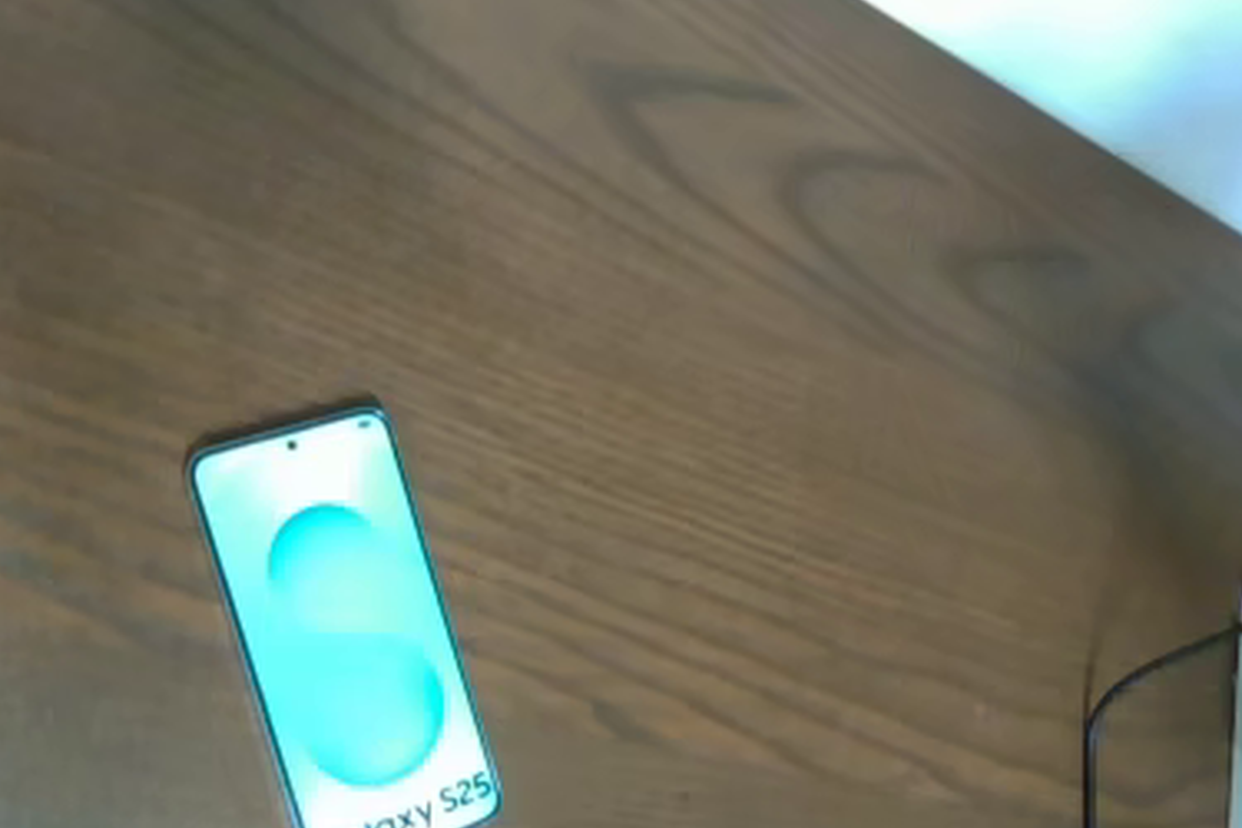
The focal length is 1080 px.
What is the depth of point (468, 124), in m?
0.396
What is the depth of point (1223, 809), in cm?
57.5
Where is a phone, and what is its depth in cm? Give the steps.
Position in the image: (303, 491)
Edge pixels: (250, 672), (446, 613)
Size in pixels = √((446 − 250)² + (672 − 613)²) = 205 px
Actual size ≈ 6.8 cm
Distance from the camera = focal length × actual size / size in pixels = 1080 × 6.8 / 205 = 35.8 cm
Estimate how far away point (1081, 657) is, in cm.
53.0
